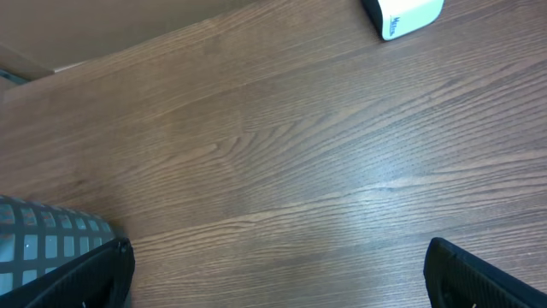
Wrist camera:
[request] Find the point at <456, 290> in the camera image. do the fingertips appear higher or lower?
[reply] higher
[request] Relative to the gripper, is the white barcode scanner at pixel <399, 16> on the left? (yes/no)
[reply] no
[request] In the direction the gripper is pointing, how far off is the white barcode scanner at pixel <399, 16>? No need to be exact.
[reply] approximately 0.37 meters
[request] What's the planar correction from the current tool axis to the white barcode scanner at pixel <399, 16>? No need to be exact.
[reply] right by 0.18 meters, then up by 0.08 meters
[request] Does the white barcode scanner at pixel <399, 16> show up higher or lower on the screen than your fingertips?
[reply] higher
